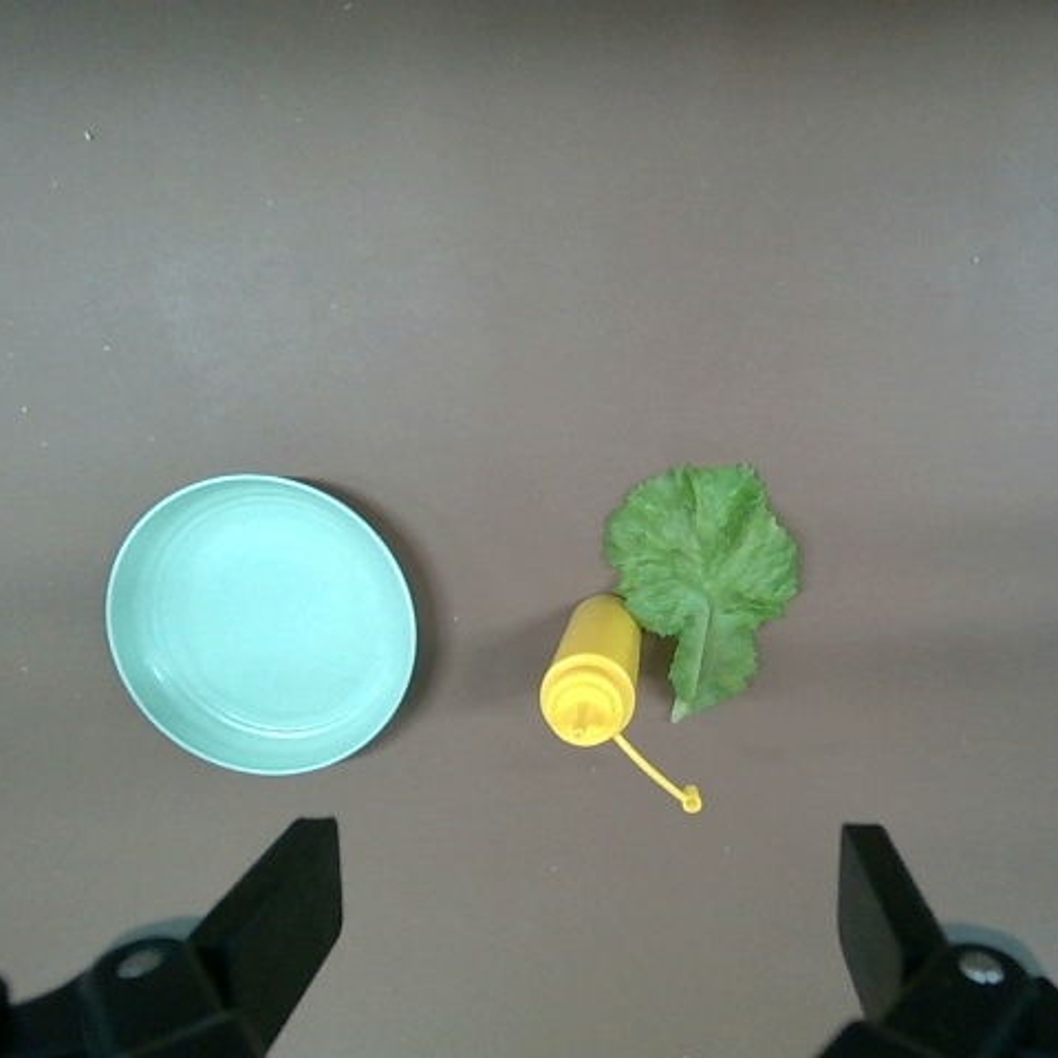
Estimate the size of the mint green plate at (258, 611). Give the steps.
Actual size ≈ 19.9 cm
Edges: (148, 512), (373, 736)
Size in pixels = sqrt((373 - 148)^2 + (736 - 512)^2) = 317 px
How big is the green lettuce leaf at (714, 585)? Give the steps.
Actual size ≈ 14.2 cm
Edges: (666, 472), (751, 672)
Size in pixels = sqrt((751 - 666)^2 + (672 - 472)^2) = 217 px
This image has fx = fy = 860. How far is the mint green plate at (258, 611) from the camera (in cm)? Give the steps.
Distance = focal length * actual size / size in pixels = 860 * 19.9 / 317 = 54.0 cm
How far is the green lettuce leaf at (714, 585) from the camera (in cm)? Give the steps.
Distance = focal length * actual size / size in pixels = 860 * 14.2 / 217 = 56.3 cm
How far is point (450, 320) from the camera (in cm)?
52.9
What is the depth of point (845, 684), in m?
0.567
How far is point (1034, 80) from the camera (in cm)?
50.1
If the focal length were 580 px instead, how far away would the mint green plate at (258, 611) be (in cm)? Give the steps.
Distance = focal length * actual size / size in pixels = 580 * 19.9 / 317 = 36.4 cm
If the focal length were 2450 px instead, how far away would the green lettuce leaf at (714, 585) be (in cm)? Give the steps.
Distance = focal length * actual size / size in pixels = 2450 * 14.2 / 217 = 160.3 cm
